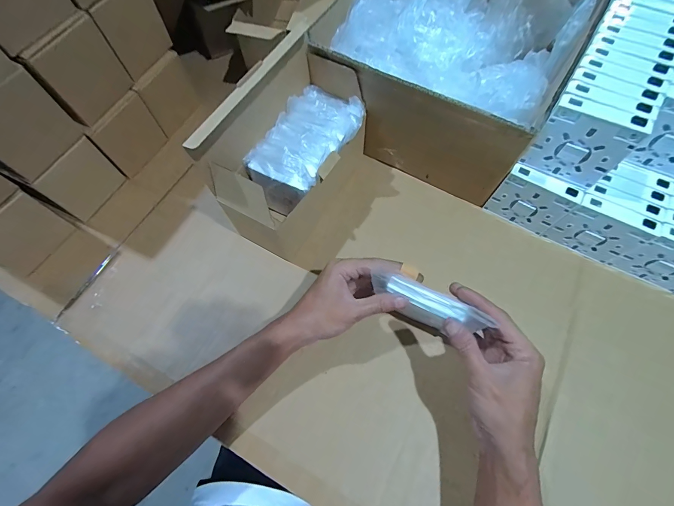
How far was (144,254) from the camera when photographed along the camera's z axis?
1.509ft

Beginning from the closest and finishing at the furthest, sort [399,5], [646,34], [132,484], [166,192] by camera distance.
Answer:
[132,484]
[646,34]
[399,5]
[166,192]

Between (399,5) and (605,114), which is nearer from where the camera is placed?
(605,114)

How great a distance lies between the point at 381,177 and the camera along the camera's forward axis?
19.83 inches

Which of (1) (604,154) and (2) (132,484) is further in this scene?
(1) (604,154)

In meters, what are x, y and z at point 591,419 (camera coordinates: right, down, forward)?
(0.298, 0.196, 0.377)

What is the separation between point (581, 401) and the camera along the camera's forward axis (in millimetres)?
388

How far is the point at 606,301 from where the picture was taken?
429mm

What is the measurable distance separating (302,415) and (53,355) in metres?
1.277

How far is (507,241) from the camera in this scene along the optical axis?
0.448m

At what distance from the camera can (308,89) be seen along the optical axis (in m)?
0.448

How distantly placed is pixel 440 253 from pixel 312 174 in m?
0.207

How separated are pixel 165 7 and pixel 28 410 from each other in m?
1.356

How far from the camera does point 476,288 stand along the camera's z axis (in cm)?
42.1

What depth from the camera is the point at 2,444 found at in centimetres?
104.5

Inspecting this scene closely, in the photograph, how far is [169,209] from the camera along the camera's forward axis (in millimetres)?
494

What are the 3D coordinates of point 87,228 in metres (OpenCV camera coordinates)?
(-0.373, -0.037, 0.474)

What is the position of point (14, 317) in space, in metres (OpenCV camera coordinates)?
(-1.208, 0.243, 1.180)

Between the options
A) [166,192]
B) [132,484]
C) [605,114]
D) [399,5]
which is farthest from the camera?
[166,192]

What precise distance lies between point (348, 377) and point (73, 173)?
1.506 feet

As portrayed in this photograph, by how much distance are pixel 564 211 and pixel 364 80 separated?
0.978 feet

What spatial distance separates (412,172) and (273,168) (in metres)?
0.223
